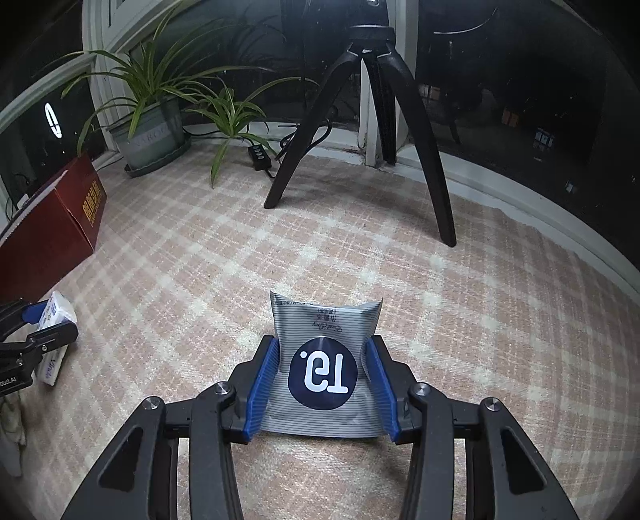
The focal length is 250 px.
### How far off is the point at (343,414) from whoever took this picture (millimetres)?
104mm from the camera.

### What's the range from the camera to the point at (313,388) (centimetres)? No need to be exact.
The camera is 11cm from the point at (313,388).

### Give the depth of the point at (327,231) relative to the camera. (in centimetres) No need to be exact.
About 20cm from the camera.

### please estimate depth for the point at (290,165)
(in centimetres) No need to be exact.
Depth: 19cm.

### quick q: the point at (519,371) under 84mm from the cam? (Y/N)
N.

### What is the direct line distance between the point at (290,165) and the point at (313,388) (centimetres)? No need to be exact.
17cm

